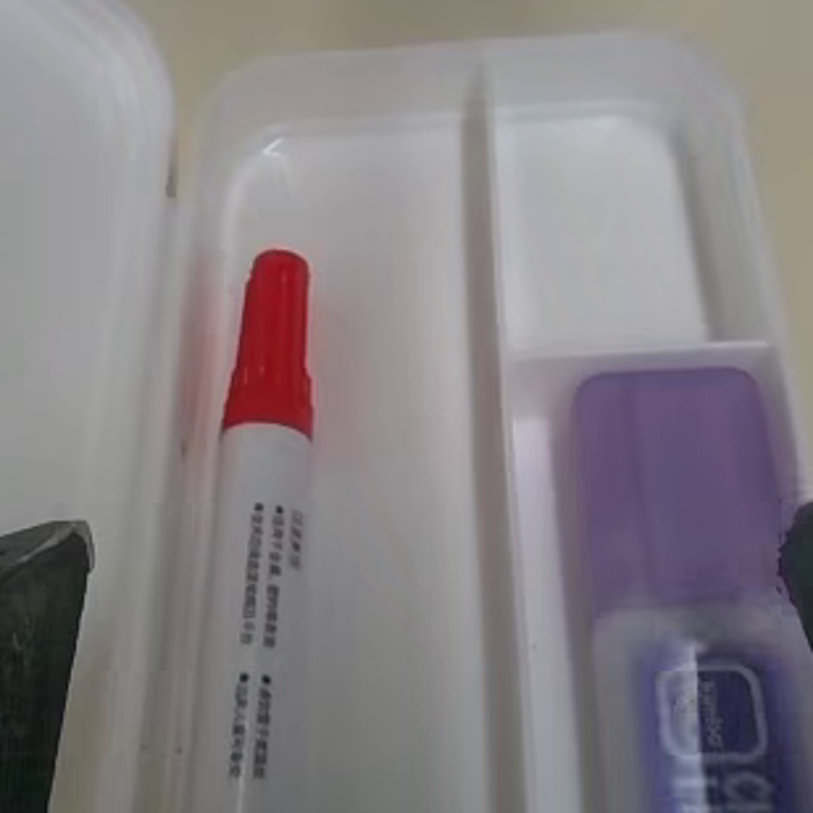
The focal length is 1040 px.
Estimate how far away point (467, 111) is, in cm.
18.7
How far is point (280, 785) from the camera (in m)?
0.14
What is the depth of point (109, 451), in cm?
15.8
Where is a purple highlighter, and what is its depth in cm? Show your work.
Pixel: (703, 656)
Endpoints: (602, 745), (808, 724)
Apparent size = √((808 - 602)² + (745 - 724)²) = 207 px
Actual size ≈ 2.4 cm
Distance from the camera = focal length · actual size / apparent size = 1040 · 2.4 / 207 = 12.1 cm
